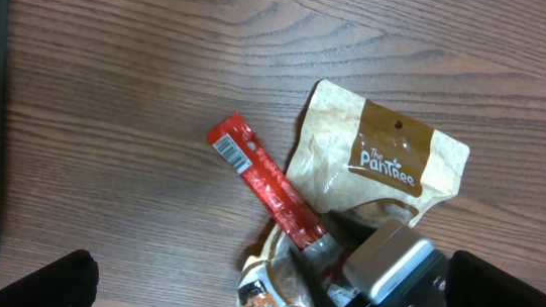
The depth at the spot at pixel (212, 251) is 0.30 m.
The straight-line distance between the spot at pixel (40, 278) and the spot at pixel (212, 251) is 0.24 m.
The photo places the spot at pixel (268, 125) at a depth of 0.28 m.
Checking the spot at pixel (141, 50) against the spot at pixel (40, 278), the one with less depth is the spot at pixel (40, 278).
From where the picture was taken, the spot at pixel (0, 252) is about 0.27 m away.
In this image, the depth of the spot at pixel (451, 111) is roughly 0.29 m.
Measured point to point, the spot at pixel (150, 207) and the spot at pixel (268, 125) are 0.12 m apart.
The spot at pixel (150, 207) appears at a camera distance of 0.28 m.
